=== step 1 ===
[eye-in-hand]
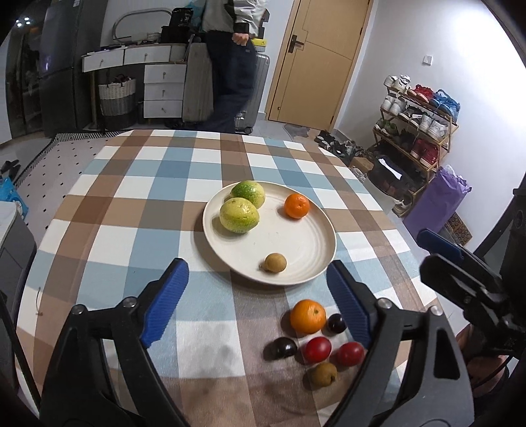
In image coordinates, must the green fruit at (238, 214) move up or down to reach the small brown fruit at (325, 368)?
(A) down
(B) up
A
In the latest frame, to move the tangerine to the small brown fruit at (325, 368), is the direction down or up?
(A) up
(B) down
B
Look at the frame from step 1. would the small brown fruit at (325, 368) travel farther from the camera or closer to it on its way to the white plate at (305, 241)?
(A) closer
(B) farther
B
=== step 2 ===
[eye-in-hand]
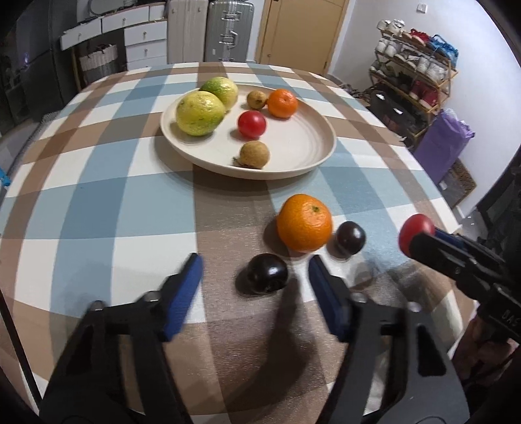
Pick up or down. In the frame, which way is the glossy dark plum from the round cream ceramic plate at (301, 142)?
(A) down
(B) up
A
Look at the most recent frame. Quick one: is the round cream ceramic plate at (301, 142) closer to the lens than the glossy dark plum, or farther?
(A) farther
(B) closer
A
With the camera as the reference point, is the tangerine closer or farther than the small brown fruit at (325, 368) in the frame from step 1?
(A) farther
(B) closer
A
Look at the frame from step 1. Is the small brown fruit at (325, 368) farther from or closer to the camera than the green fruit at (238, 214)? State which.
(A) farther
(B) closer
B
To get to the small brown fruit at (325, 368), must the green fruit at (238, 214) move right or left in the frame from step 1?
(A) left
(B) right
B
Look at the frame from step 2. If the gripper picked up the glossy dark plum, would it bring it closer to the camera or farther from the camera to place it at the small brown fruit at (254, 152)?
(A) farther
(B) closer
A
